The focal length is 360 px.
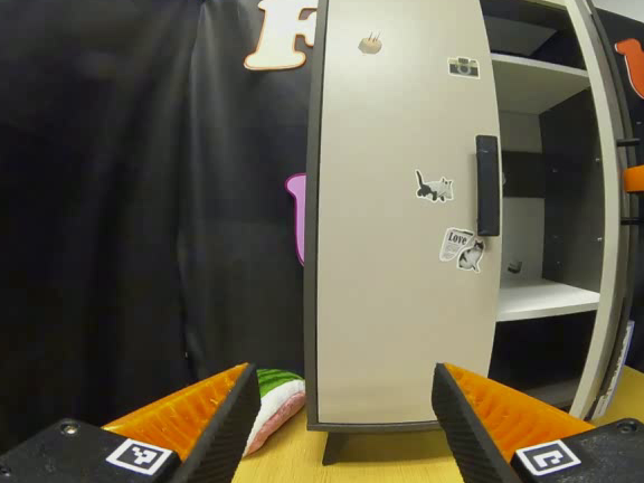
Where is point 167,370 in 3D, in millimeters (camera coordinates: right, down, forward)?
(-409, 390, 825)

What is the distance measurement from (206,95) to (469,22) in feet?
2.334

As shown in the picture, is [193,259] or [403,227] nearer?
[403,227]

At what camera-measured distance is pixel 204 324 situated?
93.1 cm

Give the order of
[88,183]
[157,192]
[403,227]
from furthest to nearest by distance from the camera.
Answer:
[157,192] > [88,183] > [403,227]

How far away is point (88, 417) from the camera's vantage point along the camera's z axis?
1.652 feet

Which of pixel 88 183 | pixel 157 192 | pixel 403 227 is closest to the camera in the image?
pixel 403 227

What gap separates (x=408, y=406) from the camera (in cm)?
46.4

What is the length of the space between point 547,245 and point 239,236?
74.7 cm

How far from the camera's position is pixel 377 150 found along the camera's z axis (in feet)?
1.421

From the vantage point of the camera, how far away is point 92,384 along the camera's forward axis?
539 millimetres

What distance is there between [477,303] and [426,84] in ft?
1.128

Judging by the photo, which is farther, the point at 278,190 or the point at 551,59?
the point at 278,190

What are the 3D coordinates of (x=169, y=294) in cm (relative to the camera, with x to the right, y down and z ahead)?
(-39.9, 16.3, 86.9)

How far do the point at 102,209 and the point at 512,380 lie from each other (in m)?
0.864

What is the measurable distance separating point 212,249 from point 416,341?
62.1cm

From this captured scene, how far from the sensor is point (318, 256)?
452 millimetres

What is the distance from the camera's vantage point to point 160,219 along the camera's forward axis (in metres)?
0.825

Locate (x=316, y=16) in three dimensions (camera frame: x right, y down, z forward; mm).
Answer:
(-14, -373, 428)

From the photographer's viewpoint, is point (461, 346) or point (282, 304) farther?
point (282, 304)

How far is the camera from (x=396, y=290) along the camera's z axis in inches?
17.61

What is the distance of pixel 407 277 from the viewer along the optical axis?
1.460ft

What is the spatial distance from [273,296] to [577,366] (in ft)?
2.424
